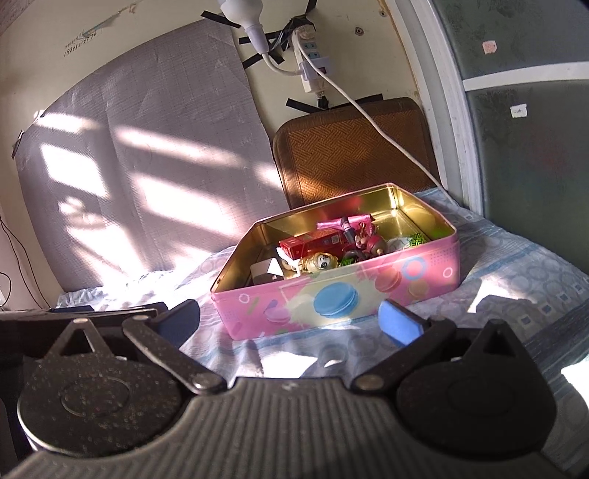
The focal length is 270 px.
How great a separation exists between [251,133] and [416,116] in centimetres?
37.8

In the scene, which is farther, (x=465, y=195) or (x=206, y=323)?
(x=465, y=195)

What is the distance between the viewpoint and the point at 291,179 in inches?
22.69

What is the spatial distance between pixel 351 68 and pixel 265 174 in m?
0.314

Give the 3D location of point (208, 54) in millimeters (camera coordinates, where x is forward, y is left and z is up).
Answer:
(488, 180, 405)

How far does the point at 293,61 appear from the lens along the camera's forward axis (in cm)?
50.6

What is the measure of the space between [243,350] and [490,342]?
273 millimetres

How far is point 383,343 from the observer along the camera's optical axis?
24.4cm

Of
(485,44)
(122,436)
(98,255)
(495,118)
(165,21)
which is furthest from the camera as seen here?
(98,255)

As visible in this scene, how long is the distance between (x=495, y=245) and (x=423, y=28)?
1.651 feet

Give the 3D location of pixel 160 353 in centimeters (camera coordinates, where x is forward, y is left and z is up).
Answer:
(6.7, 3.7, -3.2)

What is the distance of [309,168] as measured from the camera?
56.6 cm

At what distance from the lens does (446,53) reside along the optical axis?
376 mm

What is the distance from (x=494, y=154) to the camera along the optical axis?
395 millimetres

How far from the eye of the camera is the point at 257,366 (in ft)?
0.868

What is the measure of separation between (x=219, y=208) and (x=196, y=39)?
15.87 inches

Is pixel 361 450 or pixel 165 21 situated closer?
pixel 361 450

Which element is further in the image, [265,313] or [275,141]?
[275,141]

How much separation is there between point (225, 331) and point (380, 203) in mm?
392

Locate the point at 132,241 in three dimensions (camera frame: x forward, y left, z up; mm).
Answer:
(617, 401, -7)

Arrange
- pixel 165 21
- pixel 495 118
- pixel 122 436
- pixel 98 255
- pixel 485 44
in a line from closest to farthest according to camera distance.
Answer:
pixel 122 436
pixel 485 44
pixel 495 118
pixel 165 21
pixel 98 255

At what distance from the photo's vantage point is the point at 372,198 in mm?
543

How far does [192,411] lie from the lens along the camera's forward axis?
0.045 m
